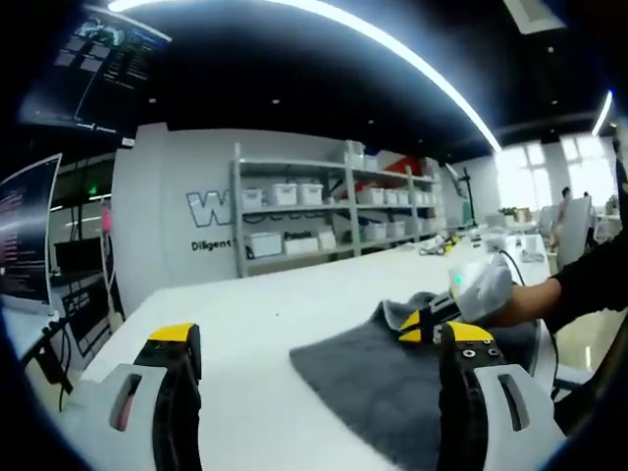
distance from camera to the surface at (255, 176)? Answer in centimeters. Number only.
271.5
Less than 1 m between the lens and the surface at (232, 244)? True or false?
False
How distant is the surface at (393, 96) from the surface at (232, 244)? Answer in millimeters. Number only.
3157
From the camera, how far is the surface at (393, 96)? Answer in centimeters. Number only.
245.6
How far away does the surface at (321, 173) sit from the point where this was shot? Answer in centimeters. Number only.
296.0
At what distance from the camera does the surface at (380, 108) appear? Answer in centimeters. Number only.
275.2
